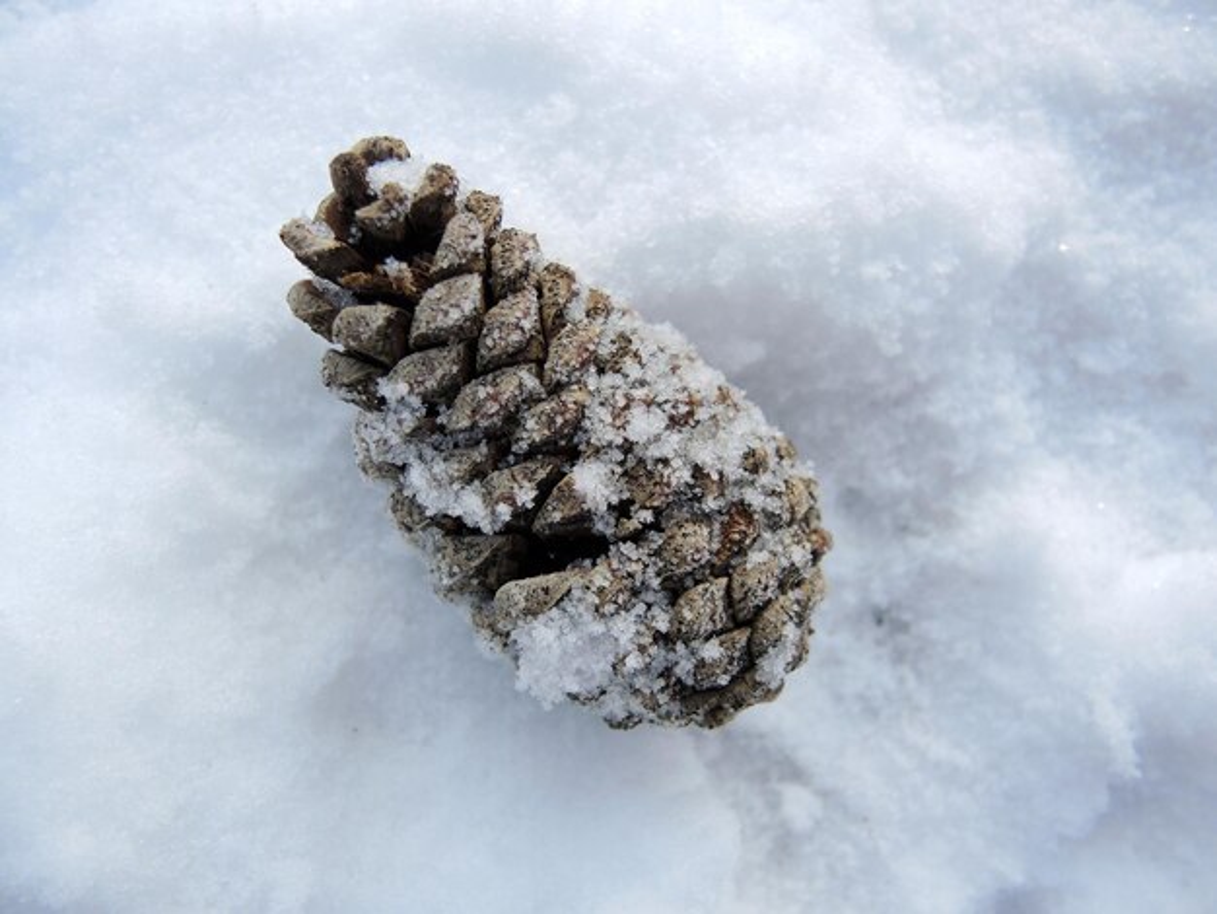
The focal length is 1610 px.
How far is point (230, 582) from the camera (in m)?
0.212
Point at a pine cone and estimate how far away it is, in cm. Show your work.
Pixel: (556, 452)
Opposite edges: (329, 195), (772, 697)
Size in the image = √((772 - 329)² + (697 - 195)²) = 670 px
Real size ≈ 7.6 cm
Distance = focal length × real size / size in the image = 1610 × 7.6 / 670 = 18.3 cm
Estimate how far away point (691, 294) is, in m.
0.216
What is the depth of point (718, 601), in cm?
18.3
